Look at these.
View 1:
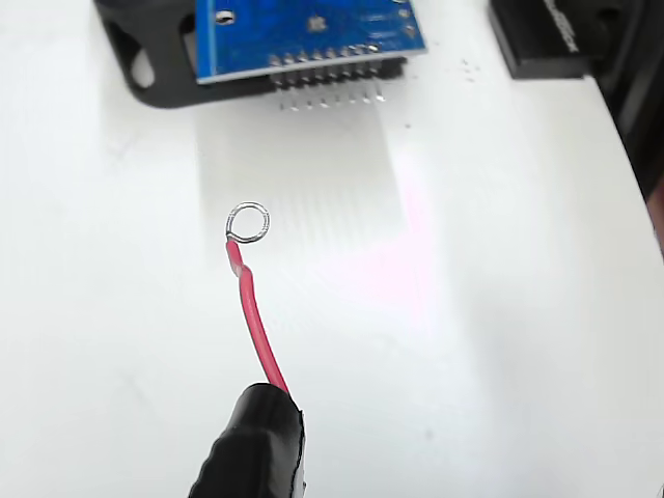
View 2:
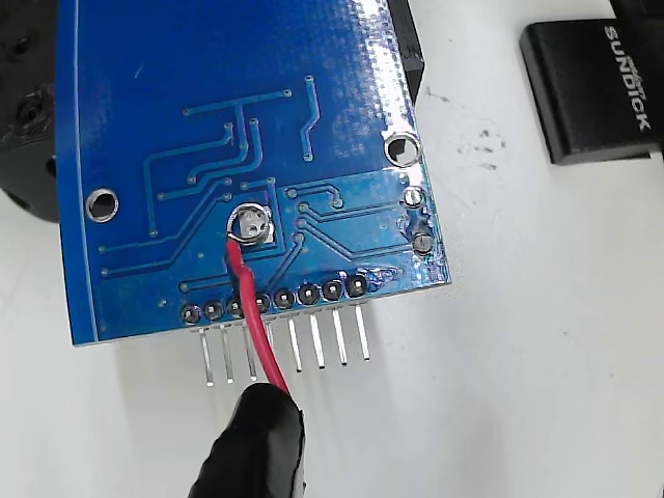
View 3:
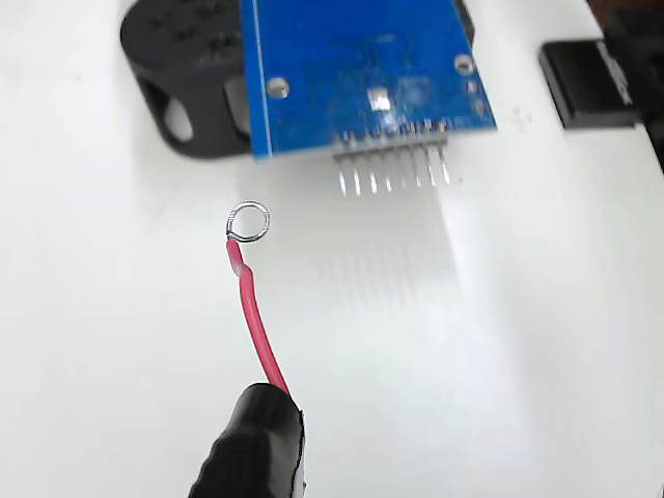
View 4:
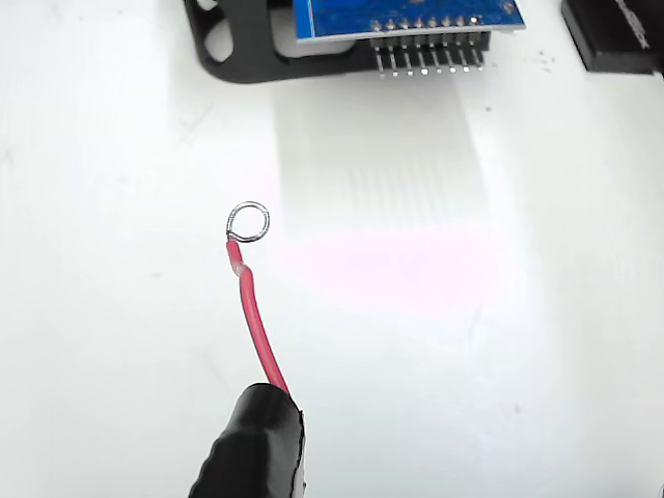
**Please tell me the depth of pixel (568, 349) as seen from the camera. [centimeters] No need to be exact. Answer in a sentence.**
The distance from the camera to pixel (568, 349) is 28 cm.

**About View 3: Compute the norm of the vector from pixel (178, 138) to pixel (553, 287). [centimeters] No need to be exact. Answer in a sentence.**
Going straight from pixel (178, 138) to pixel (553, 287) covers 19 cm.

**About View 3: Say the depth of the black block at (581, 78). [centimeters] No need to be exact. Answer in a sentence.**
The black block at (581, 78) is at a depth of 34 cm.

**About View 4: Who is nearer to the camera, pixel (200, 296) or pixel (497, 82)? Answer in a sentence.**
Between pixel (497, 82) and pixel (200, 296), the nearer to the camera turns out to be pixel (200, 296).

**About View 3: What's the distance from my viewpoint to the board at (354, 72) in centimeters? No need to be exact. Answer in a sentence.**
The depth of the board at (354, 72) is 26 cm.

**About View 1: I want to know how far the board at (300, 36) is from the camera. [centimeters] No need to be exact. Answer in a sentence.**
Seen from the camera, the board at (300, 36) lies at a depth of 26 cm.

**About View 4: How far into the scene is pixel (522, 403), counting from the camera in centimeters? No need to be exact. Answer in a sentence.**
Pixel (522, 403) has a depth from the camera of 27 cm.

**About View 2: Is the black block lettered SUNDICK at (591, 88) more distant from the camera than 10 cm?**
Yes.

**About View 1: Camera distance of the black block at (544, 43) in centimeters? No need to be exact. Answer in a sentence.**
Looking through the camera, the black block at (544, 43) is about 34 cm away.

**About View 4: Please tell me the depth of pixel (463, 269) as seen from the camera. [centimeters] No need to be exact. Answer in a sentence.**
Measured from the camera, pixel (463, 269) is 29 cm away.

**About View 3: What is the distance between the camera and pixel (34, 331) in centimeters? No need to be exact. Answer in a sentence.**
Relative to the camera, pixel (34, 331) sits at a depth of 30 cm.

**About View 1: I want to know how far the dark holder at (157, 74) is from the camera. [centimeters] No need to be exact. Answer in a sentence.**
The dark holder at (157, 74) sits 32 cm from the camera.

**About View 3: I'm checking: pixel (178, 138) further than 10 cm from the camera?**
Yes.

